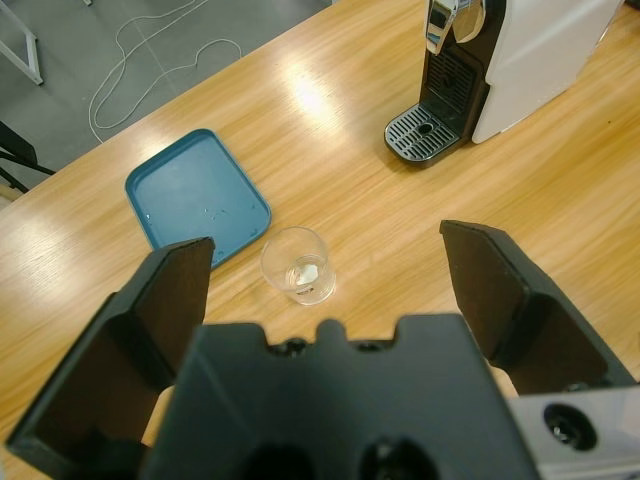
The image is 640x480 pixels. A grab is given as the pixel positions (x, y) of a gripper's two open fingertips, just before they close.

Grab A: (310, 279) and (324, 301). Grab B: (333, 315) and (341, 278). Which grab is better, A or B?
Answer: A

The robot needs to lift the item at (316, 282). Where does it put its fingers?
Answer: [[302, 278], [320, 305]]

